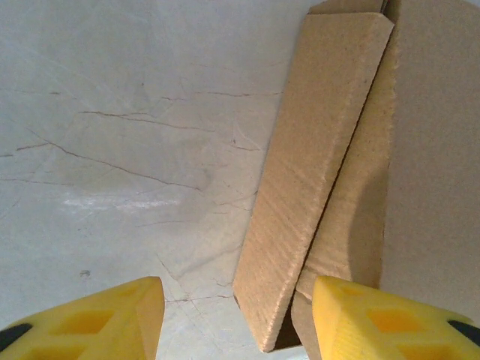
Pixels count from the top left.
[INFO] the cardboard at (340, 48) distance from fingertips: 8 centimetres
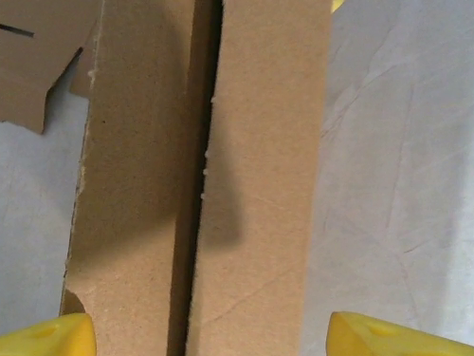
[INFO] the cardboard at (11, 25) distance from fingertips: 35 centimetres
